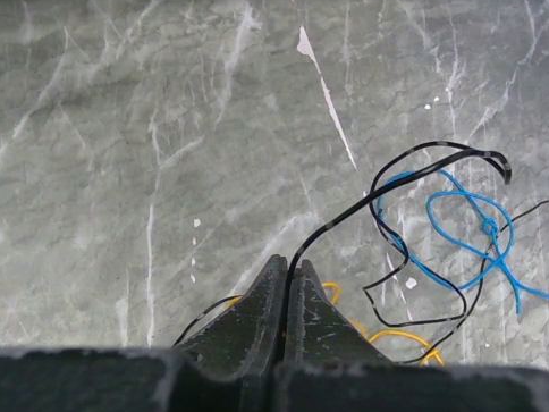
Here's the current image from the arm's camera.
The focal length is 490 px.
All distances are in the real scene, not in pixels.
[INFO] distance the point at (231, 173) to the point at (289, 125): 4.8 cm
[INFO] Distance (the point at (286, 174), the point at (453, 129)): 12.5 cm
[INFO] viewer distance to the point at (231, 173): 27.6 cm
